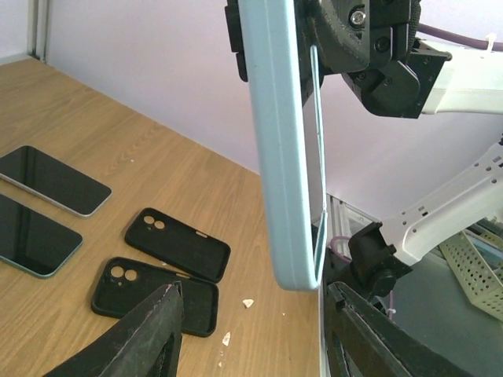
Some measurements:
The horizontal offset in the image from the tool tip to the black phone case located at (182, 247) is 10.1 cm to the left.
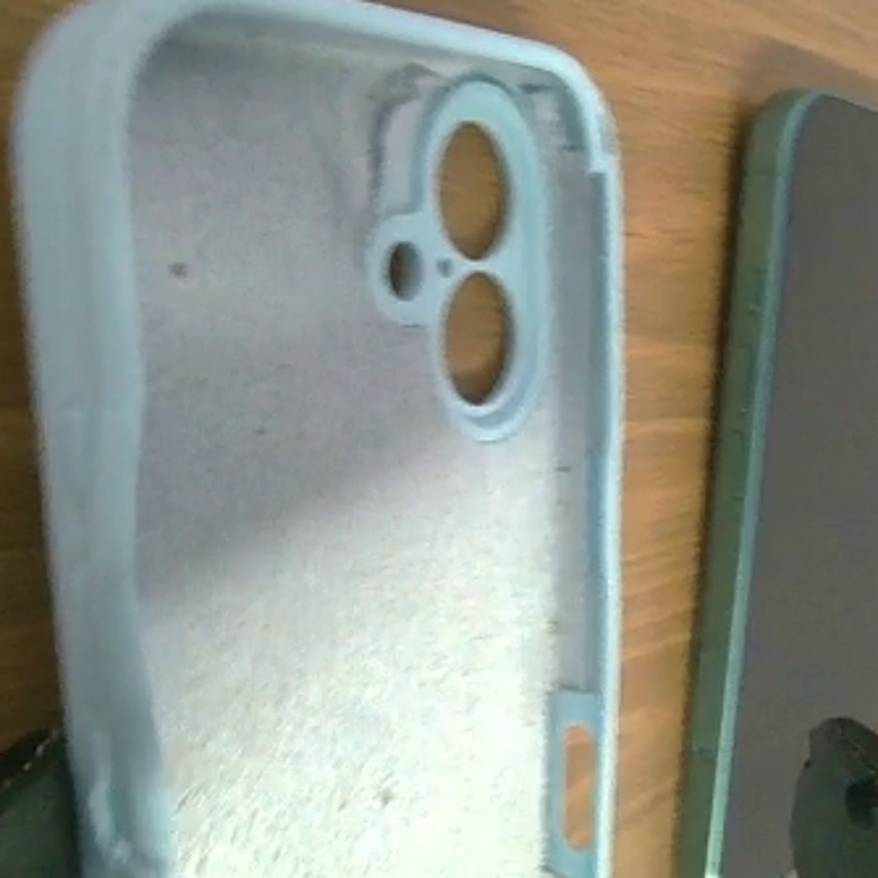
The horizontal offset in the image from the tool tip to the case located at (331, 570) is 1.2 cm to the left.
